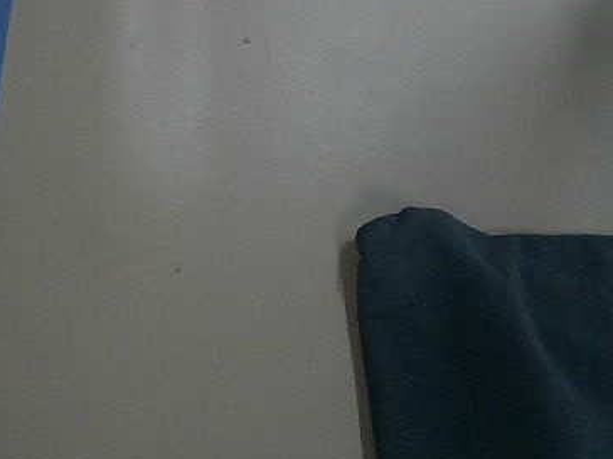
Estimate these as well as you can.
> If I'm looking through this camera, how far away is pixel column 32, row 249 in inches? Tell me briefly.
Pixel column 32, row 249 sits 12.6 inches from the camera.
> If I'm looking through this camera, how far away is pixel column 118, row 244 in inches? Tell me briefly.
Pixel column 118, row 244 sits 13.2 inches from the camera.
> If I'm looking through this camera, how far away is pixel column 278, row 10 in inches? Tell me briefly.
Pixel column 278, row 10 sits 15.8 inches from the camera.
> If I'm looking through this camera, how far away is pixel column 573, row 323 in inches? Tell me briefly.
Pixel column 573, row 323 sits 16.0 inches from the camera.
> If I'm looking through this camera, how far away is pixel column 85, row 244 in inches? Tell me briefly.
Pixel column 85, row 244 sits 12.9 inches from the camera.
